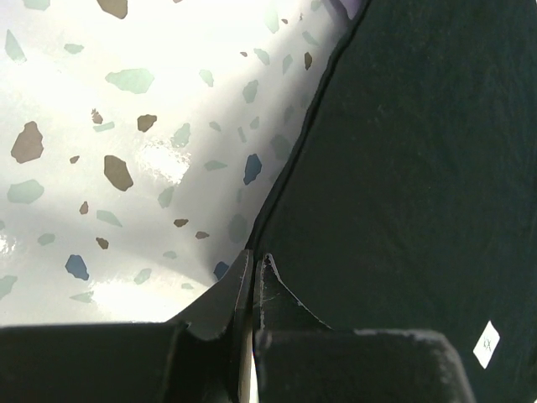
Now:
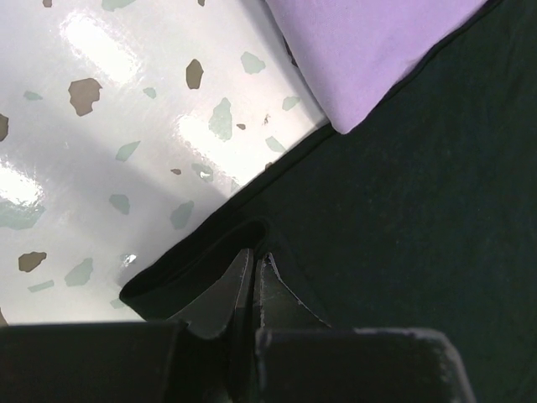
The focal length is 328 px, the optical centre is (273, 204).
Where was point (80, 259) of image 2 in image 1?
[181, 124]
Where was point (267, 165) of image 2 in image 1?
[305, 54]
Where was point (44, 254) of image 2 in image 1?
[155, 117]
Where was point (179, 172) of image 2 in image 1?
[246, 54]
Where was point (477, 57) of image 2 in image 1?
out of view
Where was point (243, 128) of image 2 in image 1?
[286, 22]
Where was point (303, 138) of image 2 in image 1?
[327, 34]
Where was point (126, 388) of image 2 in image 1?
on the gripper
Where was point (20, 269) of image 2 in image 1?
[139, 128]
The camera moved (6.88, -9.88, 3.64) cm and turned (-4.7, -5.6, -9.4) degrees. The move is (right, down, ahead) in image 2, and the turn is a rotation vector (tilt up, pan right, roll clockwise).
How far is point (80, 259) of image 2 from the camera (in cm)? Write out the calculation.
In image 1: (181, 124)
Lens distortion: small
With the camera's turn undone = (181, 124) rotated by (4.7, 5.6, 9.4) degrees = (229, 85)
Shift in y = 85 − 259 = -174 px
Pixels from centre = 85 − 204 = -119 px
Depth = (focal length × move down − pixels from centre × move ahead) / shift = (328 × (-9.88) − (-119) × 3.64) / (-174) = (-3240.64 − (-433.16)) / (-174) = -2807.48 / (-174) = 16.1 cm
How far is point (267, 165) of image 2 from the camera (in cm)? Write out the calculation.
In image 1: (305, 54)
Lens distortion: small
With the camera's turn undone = (305, 54) rotated by (4.7, 5.6, 9.4) degrees = (368, 28)
Shift in y = 28 − 165 = -137 px
Pixels from centre = 28 − 204 = -176 px
Depth = (focal length × move down − pixels from centre × move ahead) / shift = (328 × (-9.88) − (-176) × 3.64) / (-137) = (-3240.64 − (-640.64)) / (-137) = -2600 / (-137) = 19.0 cm
